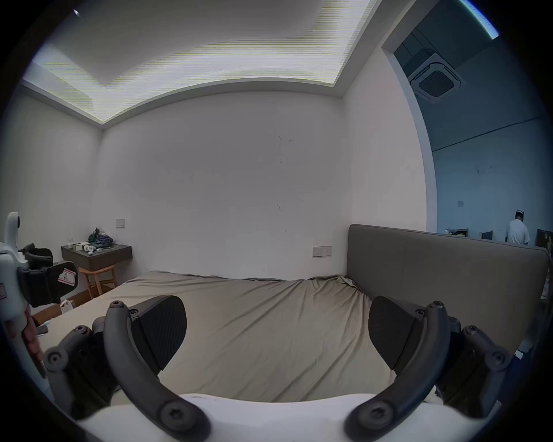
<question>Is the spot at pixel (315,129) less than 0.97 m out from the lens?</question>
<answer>no</answer>
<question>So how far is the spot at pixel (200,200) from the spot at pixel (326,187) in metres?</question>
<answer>Around 1.13 m.</answer>
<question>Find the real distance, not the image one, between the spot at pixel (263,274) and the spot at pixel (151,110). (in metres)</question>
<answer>Around 2.27 m, point to point.</answer>
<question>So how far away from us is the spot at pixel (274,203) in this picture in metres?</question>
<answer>Depth: 1.39 m.</answer>
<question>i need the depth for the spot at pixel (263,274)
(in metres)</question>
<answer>Somewhere near 1.41 m.</answer>
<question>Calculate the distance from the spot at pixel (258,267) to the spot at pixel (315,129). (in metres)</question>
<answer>Best guess: 1.38 m.</answer>
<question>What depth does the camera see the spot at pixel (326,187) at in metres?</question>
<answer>I'd say 1.40 m.</answer>
